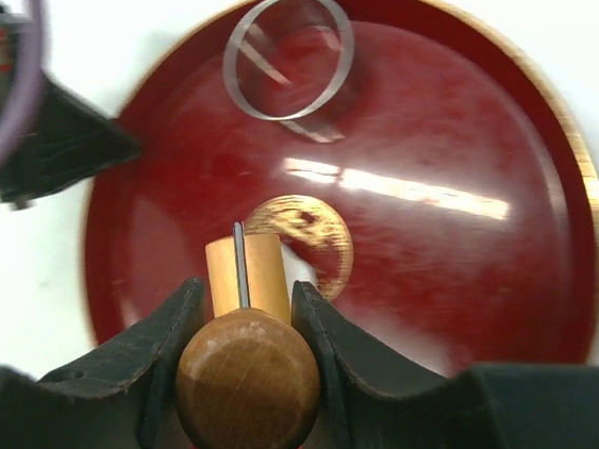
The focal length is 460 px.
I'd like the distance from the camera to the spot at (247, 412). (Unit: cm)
8.7 centimeters.
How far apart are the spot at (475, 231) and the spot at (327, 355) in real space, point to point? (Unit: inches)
7.0 inches.
